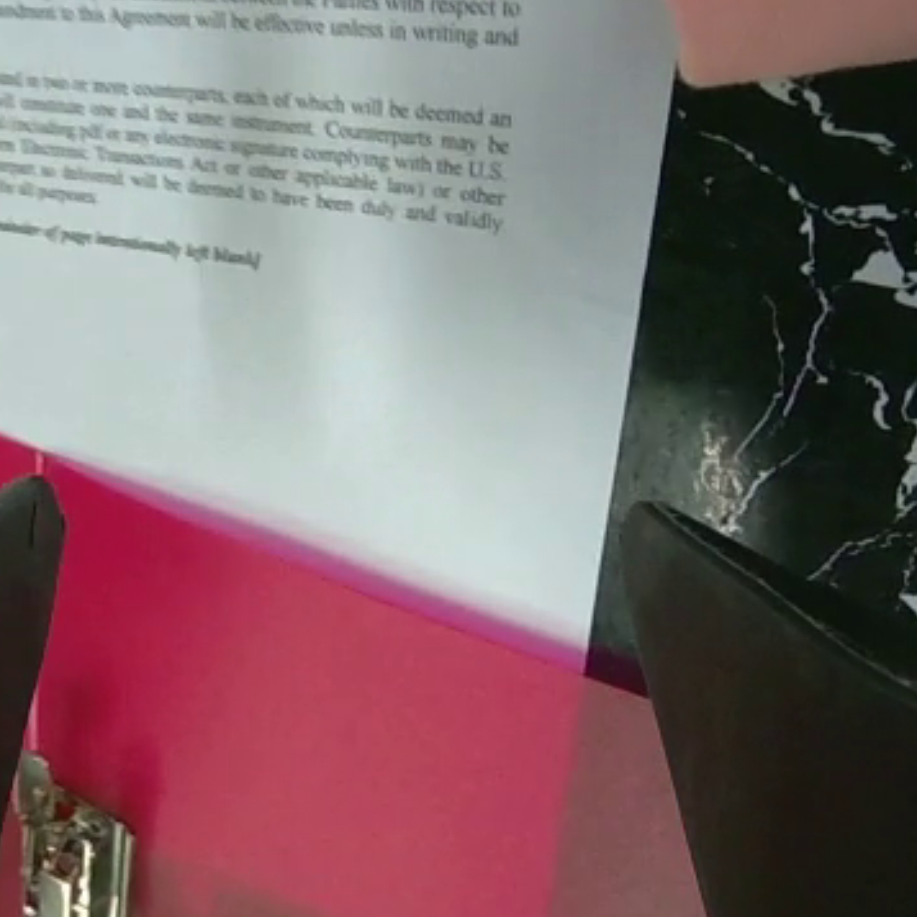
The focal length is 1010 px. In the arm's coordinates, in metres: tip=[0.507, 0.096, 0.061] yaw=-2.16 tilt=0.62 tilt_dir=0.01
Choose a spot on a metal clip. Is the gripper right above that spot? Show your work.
Metal clip: at (78, 848)
Going straight down, the gripper lands at: (427, 408)
Gap right in the image: about -0.094 m
Gap up in the image: about -0.142 m
Image right, in the arm's axes = (cos(yaw), sin(yaw)) = (cos(-2.16), sin(-2.16)) = (-0.556, -0.831)
Image up, in the arm's axes = (-sin(yaw), cos(yaw)) = (0.831, -0.556)
Move = gap right * image right + gap up * image up = -0.094 * (-0.556, -0.831) + (-0.142) * (0.831, -0.556) = (-0.066, 0.157) m
New position = tip + move = (0.507, 0.096) + (-0.066, 0.157) = (0.441, 0.253) m
Distance to move = sqrt((-0.066)^2 + 0.157^2) = 0.170 m
Lined up (within 0.02 m)? 0.170 >= 0.02, so no
